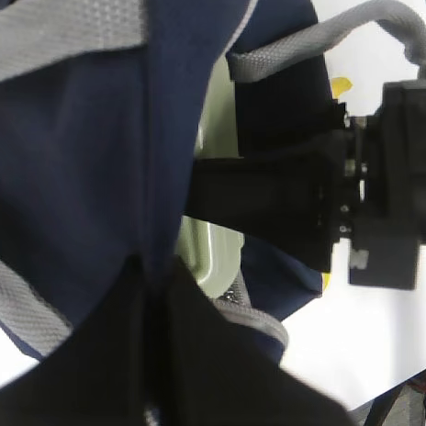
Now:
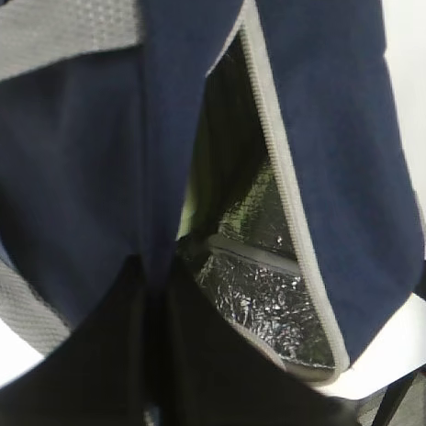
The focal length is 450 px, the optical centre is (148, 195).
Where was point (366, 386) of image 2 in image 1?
[355, 398]
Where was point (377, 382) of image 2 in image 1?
[366, 394]
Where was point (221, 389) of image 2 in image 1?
on the gripper
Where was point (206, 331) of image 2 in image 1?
on the gripper
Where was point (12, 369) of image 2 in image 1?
out of view
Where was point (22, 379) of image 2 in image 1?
on the gripper
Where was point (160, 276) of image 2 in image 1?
on the gripper
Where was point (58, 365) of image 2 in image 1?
on the gripper
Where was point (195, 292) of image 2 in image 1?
on the gripper
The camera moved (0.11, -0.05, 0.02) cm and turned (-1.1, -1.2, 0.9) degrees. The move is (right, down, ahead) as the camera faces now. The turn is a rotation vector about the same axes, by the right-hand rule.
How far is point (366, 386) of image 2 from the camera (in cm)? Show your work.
Same point in image 1: (355, 398)
Lens distortion: small
Corrected for the turn = (355, 398) rotated by (1.1, 1.2, -0.9) degrees = (368, 386)
Shift in x = 368 - 366 = 2 px, too small to triangulate
Depth ≈ 45.3 cm
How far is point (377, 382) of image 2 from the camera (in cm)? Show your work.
Same point in image 1: (366, 394)
Lens distortion: small
Corrected for the turn = (366, 394) rotated by (1.1, 1.2, -0.9) degrees = (379, 382)
Shift in x = 379 - 377 = 2 px, too small to triangulate
Depth ≈ 45.8 cm
